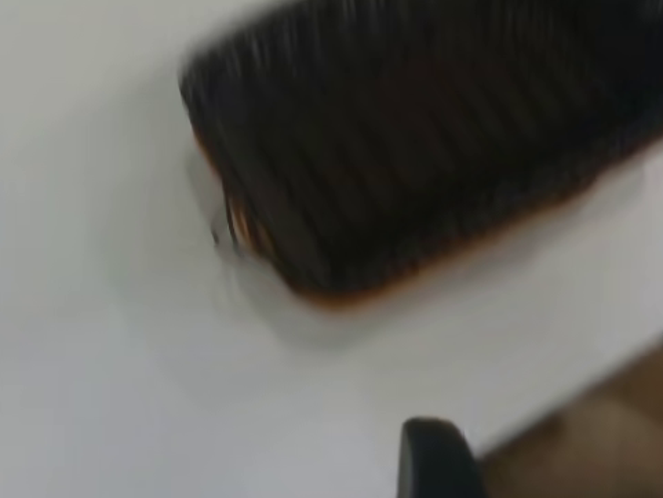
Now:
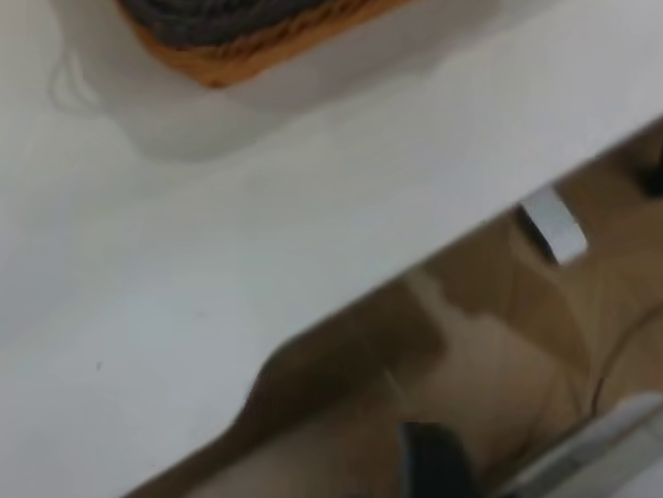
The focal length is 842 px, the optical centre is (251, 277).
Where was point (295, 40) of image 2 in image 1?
[410, 275]
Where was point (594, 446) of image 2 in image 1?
out of view
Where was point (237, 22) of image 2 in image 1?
[365, 279]
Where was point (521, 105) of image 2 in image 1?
[608, 289]
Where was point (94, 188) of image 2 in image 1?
[255, 379]
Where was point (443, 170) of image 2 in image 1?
[542, 350]
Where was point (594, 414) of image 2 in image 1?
out of view
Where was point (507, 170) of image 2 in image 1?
[599, 348]
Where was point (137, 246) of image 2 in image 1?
[292, 426]
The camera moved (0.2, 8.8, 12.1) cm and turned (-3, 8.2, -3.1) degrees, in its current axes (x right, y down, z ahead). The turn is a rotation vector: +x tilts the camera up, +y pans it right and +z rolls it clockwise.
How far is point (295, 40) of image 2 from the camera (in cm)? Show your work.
Match in image 1: (410, 275)
Lens distortion: small
With the camera's turn undone = (410, 275) rotated by (3, -8.2, 3.1) degrees = (289, 236)
Shift in y = 236 - 40 = 196 px
Pixels from centre = 236 - 277 = -41 px
Depth = (focal length · move down - pixels from centre · move ahead) / shift = (842 · 8.8 - (-41) · 12.1) / 196 = (7409.6 - (-496.1)) / 196 = 7905.7 / 196 = 40.3 cm
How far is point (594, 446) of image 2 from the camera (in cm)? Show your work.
Match in image 1: out of view, so can't triangulate
Estimated depth ≈ 125.7 cm
